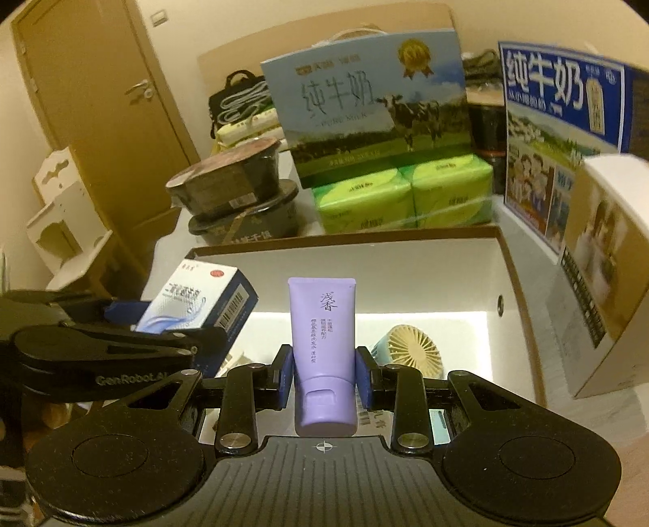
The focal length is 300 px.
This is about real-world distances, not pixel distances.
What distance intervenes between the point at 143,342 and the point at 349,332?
0.098m

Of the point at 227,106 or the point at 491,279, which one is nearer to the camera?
the point at 491,279

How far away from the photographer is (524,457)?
4.5 cm

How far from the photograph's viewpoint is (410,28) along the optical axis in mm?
1099

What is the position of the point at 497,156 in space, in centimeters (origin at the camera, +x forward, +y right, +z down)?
(41.6, 29.0, -20.8)

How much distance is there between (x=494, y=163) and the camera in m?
0.422

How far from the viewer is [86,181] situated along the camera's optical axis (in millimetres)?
1094

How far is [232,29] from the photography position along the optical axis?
1050 millimetres

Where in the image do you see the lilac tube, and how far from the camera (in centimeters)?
(323, 345), 13.1 centimeters

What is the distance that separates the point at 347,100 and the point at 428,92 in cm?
11.4

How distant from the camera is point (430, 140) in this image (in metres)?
0.392

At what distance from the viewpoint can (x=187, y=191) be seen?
437mm

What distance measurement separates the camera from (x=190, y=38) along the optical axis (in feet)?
3.426

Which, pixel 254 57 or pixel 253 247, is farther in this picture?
pixel 254 57

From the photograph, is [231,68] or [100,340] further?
[231,68]

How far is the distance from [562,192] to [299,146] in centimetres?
36.4

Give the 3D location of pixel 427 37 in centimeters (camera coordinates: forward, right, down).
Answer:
(28.8, 13.9, -32.4)

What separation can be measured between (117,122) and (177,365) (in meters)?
1.825
